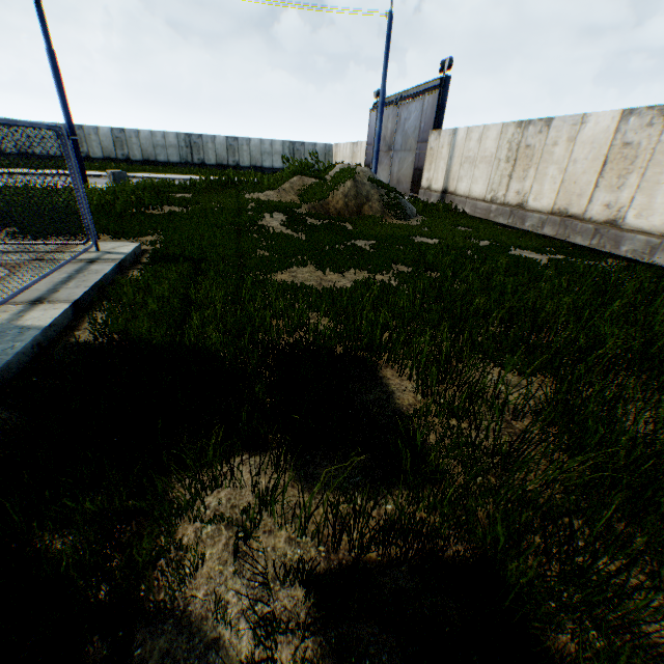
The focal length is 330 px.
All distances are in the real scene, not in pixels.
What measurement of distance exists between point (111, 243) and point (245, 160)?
34.6 meters

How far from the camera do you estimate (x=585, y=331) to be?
4.59 meters

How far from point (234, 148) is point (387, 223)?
1232 inches

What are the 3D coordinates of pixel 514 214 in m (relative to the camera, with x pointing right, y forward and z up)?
(7.16, 13.05, 4.63)

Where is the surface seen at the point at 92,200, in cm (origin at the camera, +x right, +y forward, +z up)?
(-672, 933, 369)

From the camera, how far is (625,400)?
10.3 ft

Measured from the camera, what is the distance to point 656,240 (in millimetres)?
8570

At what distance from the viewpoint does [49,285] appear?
504cm

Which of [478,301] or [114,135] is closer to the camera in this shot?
[478,301]

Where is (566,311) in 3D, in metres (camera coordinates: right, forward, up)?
(3.49, 4.94, 0.30)

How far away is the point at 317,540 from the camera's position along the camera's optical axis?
6.67ft

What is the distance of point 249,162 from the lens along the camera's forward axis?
37281mm

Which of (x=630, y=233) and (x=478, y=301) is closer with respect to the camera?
(x=478, y=301)

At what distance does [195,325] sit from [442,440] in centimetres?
306

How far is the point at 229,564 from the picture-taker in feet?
6.38

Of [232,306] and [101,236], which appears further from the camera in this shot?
[101,236]

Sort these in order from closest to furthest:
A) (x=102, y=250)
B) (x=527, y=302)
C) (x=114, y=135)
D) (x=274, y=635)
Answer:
(x=274, y=635) → (x=527, y=302) → (x=102, y=250) → (x=114, y=135)

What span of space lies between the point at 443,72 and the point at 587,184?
12121mm

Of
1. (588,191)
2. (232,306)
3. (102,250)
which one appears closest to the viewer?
(232,306)

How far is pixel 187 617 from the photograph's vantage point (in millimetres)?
1713

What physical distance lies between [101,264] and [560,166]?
13.5 metres

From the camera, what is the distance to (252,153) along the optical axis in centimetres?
3694

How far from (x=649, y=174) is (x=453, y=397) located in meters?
10.3
